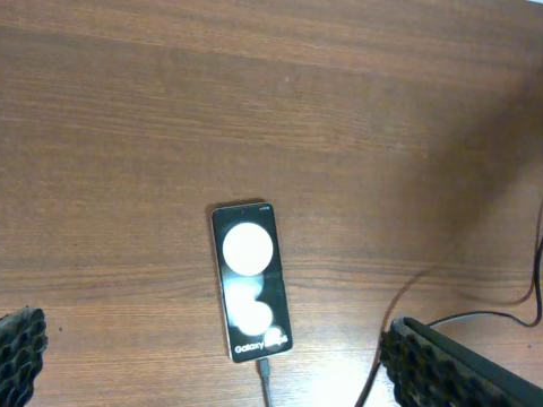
Input: Figure out the length of the phone. Answer in meters. Answer in a sentence.
Output: My estimate is 0.166 m.
Input: Is the phone small enough across to fit a 0.04 m opening?
Output: No
